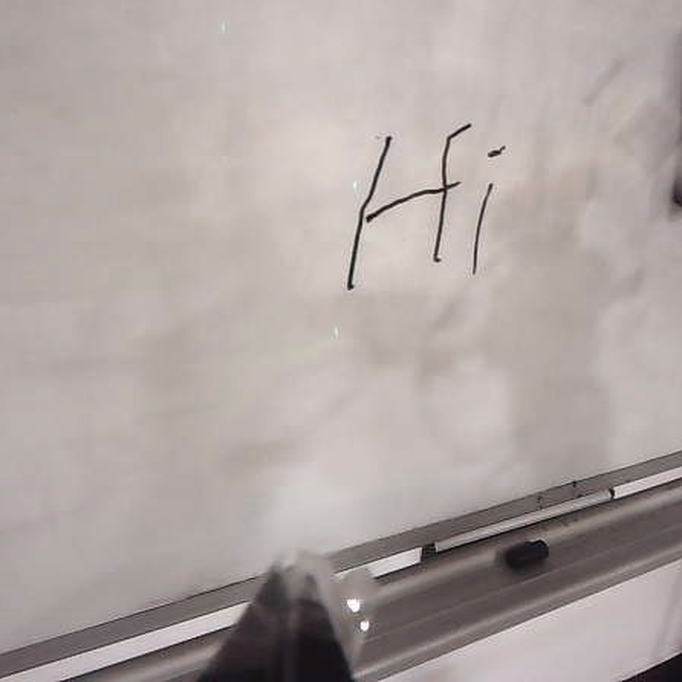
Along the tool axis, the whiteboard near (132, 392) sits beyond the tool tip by fifteen centimetres.
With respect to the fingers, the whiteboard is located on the left.
